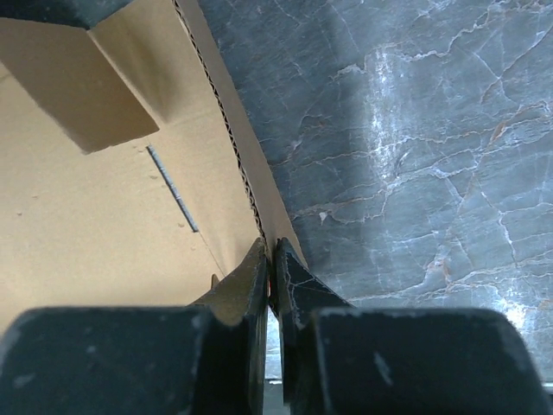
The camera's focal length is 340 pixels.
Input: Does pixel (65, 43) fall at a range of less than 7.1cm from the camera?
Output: nope
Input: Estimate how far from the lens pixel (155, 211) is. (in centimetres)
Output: 20.7cm
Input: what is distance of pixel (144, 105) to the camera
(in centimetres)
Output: 17.3cm
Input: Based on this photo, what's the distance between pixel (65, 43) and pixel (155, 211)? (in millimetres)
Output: 98mm
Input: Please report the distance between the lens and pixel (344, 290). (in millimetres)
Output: 218mm
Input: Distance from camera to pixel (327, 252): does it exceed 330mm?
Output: nope
